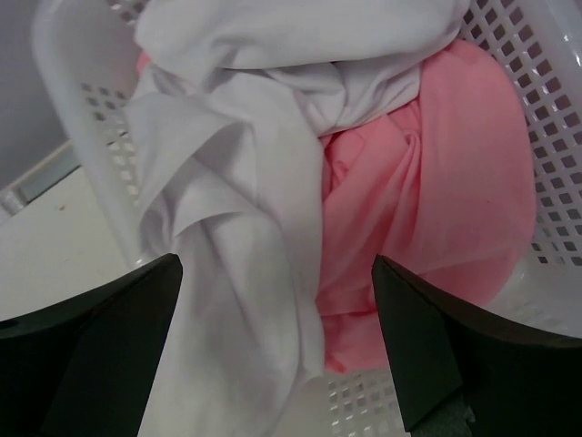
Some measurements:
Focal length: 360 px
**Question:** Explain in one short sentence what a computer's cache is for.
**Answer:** A cache keeps frequently used data close at hand so that it can be accessed faster.

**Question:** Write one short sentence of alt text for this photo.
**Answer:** White and pink fabric lies crumpled in a white perforated basket beneath two dark gripper fingers.

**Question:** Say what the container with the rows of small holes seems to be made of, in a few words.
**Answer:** White plastic

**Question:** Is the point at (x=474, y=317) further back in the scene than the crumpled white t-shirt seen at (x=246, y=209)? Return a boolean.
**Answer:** False

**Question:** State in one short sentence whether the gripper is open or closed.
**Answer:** The gripper is open.

